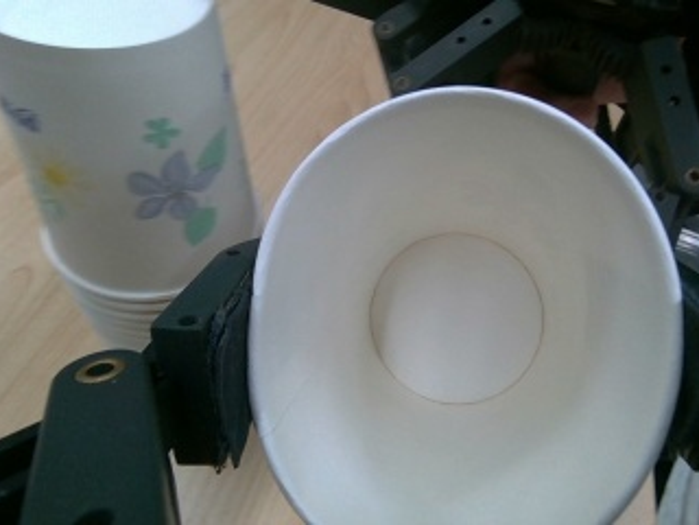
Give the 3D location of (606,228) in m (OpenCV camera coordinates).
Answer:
(0.045, -0.006, 0.079)

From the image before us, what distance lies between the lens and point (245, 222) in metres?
0.167

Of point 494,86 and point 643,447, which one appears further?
point 494,86

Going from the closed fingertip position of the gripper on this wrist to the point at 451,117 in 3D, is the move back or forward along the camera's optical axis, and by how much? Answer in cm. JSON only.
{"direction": "back", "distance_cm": 2.9}

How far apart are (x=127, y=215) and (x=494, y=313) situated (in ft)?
0.337

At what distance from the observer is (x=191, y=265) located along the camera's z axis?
15.5cm

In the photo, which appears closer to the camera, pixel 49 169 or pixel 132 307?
pixel 49 169

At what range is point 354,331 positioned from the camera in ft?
0.395

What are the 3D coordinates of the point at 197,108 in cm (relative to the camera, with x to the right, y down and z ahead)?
(-3.9, -3.9, 12.5)

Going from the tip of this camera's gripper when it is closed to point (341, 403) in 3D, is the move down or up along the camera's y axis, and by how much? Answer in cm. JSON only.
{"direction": "down", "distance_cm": 2.6}

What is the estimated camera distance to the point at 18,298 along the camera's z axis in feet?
0.841

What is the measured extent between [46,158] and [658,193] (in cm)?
16.3

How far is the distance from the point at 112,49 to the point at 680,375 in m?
0.124

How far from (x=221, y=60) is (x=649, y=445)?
0.426 feet

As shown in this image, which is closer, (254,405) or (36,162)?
(254,405)

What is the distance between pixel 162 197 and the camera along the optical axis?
13.3 centimetres

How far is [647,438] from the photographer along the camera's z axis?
69 millimetres

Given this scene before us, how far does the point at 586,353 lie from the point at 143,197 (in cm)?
11.5

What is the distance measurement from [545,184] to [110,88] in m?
0.096

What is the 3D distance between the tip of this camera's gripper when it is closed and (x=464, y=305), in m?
0.021

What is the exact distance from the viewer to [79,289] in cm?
16.2

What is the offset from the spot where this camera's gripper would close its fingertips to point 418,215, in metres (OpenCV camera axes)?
(-0.003, -0.013, 0.003)

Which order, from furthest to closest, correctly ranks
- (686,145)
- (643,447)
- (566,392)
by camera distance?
1. (686,145)
2. (566,392)
3. (643,447)

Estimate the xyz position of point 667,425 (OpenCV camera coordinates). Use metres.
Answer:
(0.049, 0.025, 0.068)

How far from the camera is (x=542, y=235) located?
98mm

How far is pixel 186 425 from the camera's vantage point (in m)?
0.074

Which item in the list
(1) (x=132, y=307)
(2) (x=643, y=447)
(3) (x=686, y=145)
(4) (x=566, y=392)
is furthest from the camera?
(1) (x=132, y=307)
